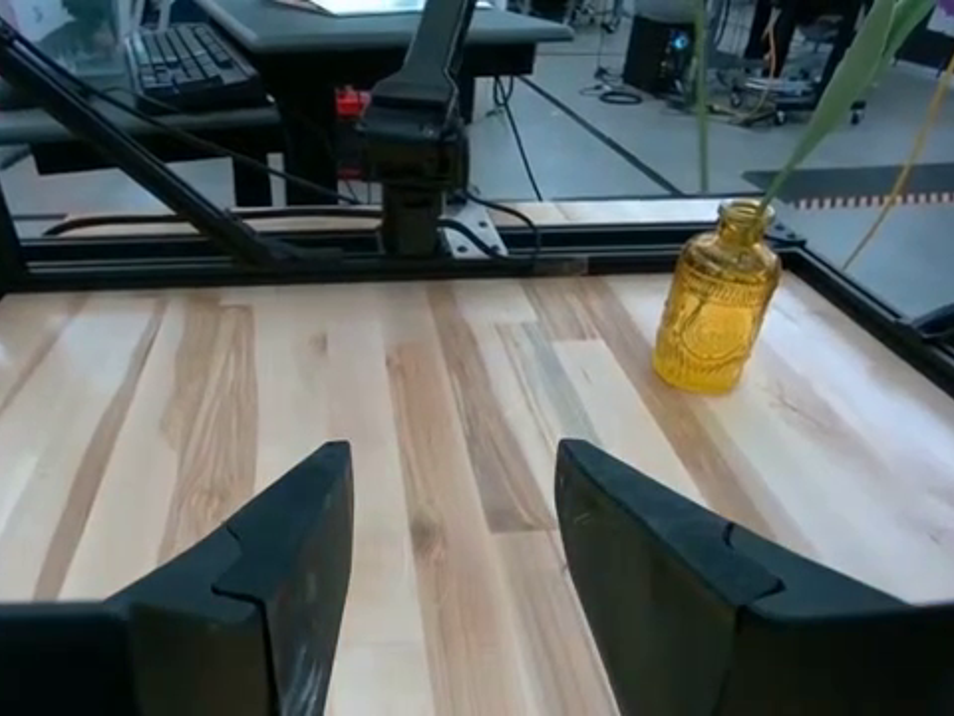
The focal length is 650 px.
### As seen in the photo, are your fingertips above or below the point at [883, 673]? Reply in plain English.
The fingertips appear above the point at [883, 673] in the photo.

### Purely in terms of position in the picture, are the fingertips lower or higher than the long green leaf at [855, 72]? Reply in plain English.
In the picture, the fingertips appear lower than the long green leaf at [855, 72].

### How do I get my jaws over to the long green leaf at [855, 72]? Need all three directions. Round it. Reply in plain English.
Estimate: 23 cm to the right, 8 cm up and 26 cm forward.

